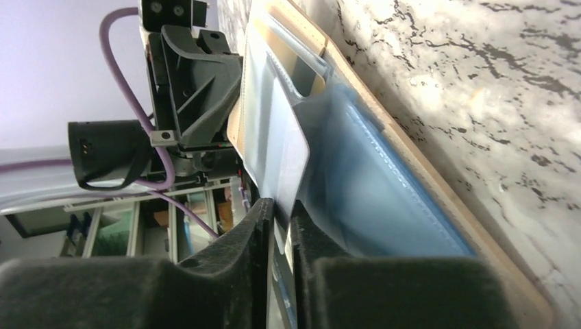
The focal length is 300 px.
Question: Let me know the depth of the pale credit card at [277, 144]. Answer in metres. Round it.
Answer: About 0.14 metres from the camera.

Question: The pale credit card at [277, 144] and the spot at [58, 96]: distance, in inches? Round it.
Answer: It's about 28 inches.

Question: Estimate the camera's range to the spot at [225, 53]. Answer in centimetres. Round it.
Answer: I'd say 23 centimetres.

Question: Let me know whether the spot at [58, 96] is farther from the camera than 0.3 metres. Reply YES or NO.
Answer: YES

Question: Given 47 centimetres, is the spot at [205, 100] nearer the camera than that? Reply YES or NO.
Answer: YES

